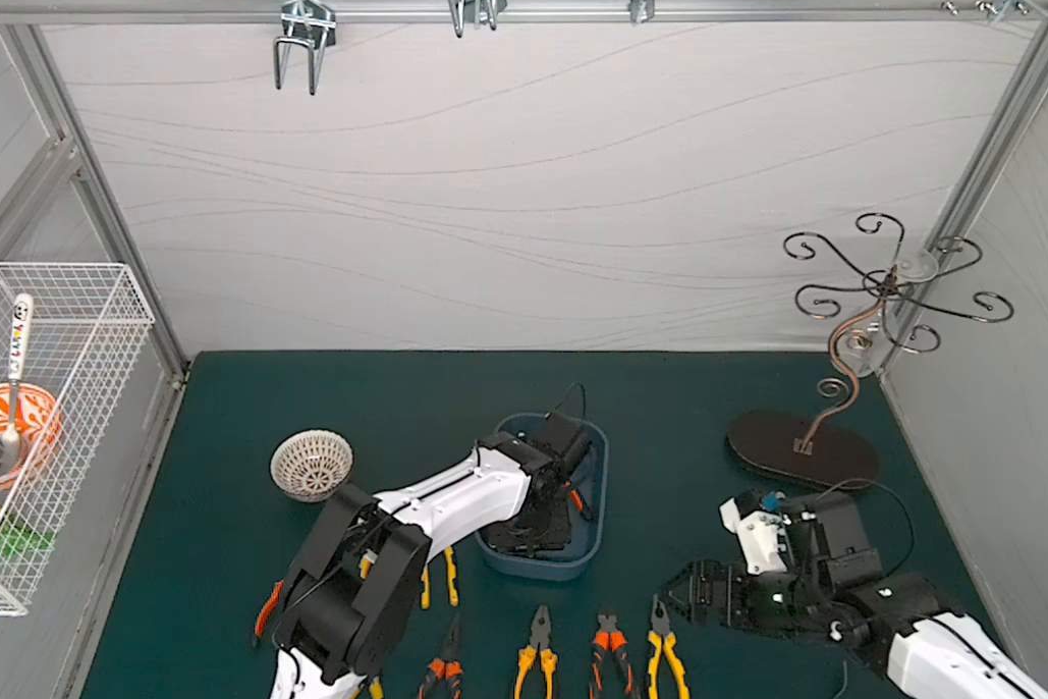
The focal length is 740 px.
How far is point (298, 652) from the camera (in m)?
0.604
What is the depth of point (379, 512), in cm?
61.1
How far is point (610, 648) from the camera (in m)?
0.910
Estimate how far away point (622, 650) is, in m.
0.907
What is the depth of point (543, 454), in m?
0.767
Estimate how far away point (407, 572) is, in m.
0.569
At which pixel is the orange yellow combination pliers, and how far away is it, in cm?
(540, 646), 90.9 cm
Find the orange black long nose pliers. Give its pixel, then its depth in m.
(439, 669), 0.885 m
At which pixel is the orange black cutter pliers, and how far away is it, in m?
(609, 640), 0.912 m
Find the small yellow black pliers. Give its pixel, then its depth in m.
(661, 639), 0.914 m
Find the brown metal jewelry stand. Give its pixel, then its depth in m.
(771, 442), 1.110 m
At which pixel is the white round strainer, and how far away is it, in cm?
(313, 465), 108.2 cm
